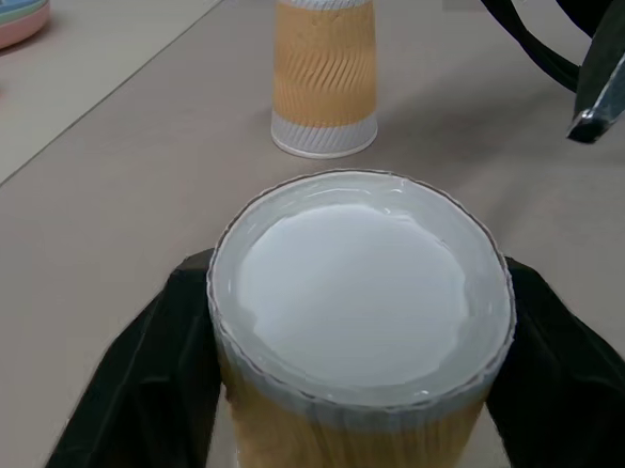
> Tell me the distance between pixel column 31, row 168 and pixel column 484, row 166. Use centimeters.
approx 26.7 centimeters
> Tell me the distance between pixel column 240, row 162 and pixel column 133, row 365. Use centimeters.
approx 19.7 centimeters
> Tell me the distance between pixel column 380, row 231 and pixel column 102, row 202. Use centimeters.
approx 19.2 centimeters
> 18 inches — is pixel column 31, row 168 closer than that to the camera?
Yep
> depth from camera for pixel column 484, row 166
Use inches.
I'd estimate 9.3 inches.
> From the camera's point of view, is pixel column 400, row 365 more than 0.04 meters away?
Yep
